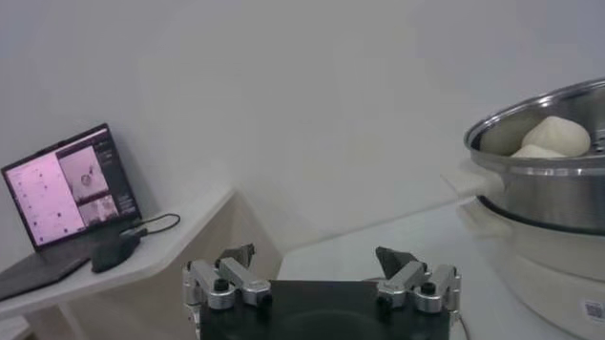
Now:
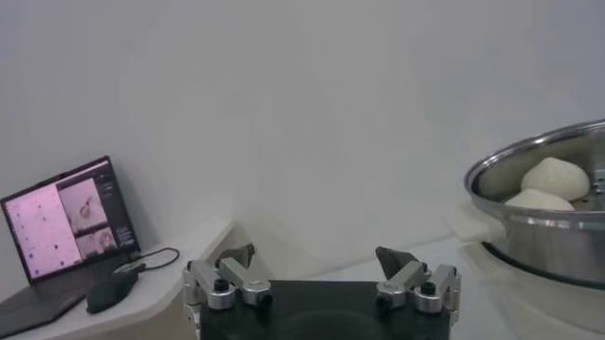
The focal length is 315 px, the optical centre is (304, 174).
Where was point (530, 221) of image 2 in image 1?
[529, 171]
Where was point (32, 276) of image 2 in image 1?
[37, 243]
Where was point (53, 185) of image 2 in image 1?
[53, 154]
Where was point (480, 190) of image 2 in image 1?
[480, 148]
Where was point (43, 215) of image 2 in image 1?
[44, 183]
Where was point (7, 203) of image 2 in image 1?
[7, 172]
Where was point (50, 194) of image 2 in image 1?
[50, 163]
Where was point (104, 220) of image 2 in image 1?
[105, 188]
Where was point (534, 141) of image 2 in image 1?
[537, 101]
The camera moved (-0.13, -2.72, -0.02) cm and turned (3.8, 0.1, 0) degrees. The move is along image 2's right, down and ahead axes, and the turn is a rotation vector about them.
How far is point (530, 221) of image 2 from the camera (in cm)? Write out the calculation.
Match in image 1: (529, 171)
Lens distortion: small
With the camera's turn undone = (529, 171) rotated by (-3.8, -0.1, 0) degrees = (529, 192)
Disparity in y = 192 − 221 = -29 px
Pixels from centre = 192 − 174 = 18 px
Depth = (focal length × move down − pixels from centre × move ahead) / disparity = (315 × (-2.72) − 18 × (-0.02)) / (-29) = (-856.8 − (-0.36)) / (-29) = -856.44 / (-29) = 29.5 cm
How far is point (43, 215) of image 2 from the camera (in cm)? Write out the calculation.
Match in image 1: (44, 183)
Lens distortion: small
With the camera's turn undone = (44, 183) rotated by (-3.8, -0.1, 0) degrees = (42, 204)
Disparity in y = 204 − 215 = -11 px
Pixels from centre = 204 − 174 = 30 px
Depth = (focal length × move down − pixels from centre × move ahead) / disparity = (315 × (-2.72) − 30 × (-0.02)) / (-11) = (-856.8 − (-0.6)) / (-11) = -856.2 / (-11) = 77.8 cm
